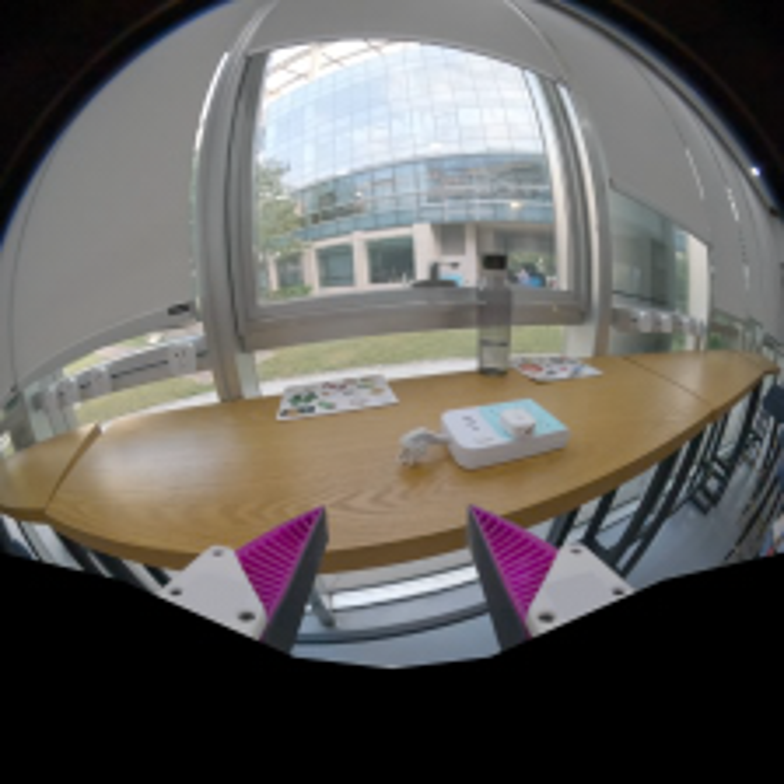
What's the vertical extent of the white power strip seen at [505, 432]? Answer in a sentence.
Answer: I'd say 2.1 in.
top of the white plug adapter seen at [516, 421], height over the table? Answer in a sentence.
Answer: Its top is 2.1 in up.
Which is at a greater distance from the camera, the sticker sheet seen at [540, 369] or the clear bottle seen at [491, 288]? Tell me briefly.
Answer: Looks like the sticker sheet.
